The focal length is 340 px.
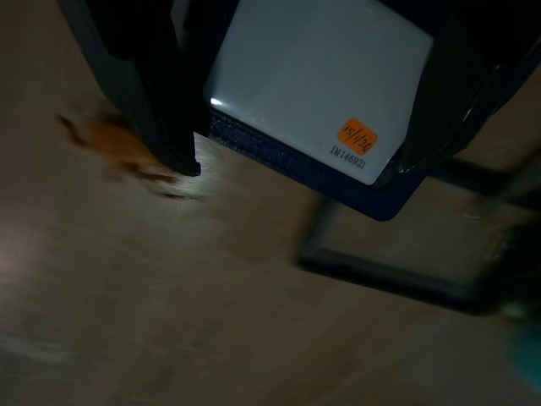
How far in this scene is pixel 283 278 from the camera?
180 millimetres

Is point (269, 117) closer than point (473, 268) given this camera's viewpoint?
Yes

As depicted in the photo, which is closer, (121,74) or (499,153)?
(121,74)

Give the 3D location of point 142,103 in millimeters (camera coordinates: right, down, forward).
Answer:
(-28, -23, 72)

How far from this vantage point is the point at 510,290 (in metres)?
0.175

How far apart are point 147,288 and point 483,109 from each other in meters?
0.177

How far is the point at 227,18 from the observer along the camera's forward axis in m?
0.088

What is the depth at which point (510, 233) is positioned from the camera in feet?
0.511

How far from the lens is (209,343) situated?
216mm

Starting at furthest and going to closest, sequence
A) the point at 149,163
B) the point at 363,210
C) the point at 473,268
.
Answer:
the point at 473,268 > the point at 149,163 > the point at 363,210

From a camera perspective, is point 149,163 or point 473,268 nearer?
point 149,163

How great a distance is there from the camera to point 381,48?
0.298 ft

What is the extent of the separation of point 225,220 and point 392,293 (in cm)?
10.0

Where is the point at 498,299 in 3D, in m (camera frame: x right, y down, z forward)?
(0.124, 0.048, 0.180)

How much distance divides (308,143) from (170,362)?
196 millimetres

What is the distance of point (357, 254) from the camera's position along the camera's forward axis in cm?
16.7

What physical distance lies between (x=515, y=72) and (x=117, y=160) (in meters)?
0.138

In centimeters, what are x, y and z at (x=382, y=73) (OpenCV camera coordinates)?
(3.2, -3.9, 9.4)

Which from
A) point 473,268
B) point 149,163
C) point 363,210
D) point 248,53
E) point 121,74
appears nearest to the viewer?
point 121,74

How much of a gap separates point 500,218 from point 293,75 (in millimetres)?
120

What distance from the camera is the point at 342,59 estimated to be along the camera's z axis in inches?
3.63

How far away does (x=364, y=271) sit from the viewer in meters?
0.174

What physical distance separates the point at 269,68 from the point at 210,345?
7.17 inches
